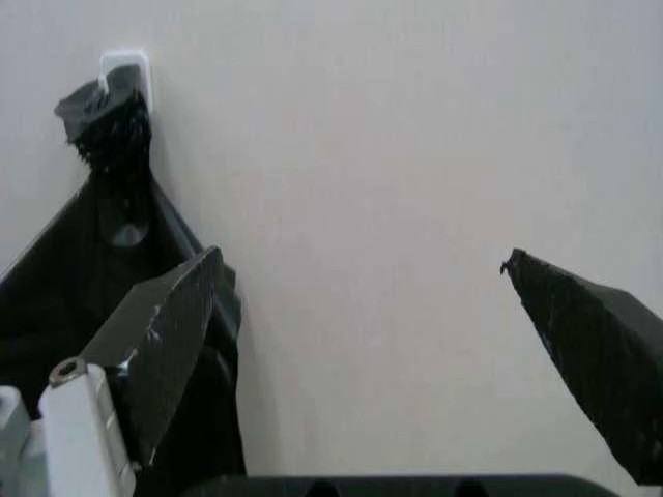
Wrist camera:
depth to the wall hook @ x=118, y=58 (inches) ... 13.5
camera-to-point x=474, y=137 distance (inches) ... 13.2
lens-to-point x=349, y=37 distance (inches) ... 13.1
